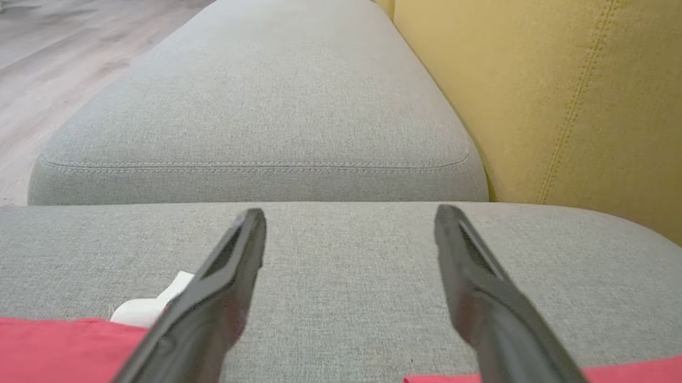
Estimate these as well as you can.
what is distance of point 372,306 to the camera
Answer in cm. 24.6 centimetres
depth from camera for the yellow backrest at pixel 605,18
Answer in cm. 37.3 centimetres
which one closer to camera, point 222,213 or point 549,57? point 222,213
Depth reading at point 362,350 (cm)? 21.8 centimetres
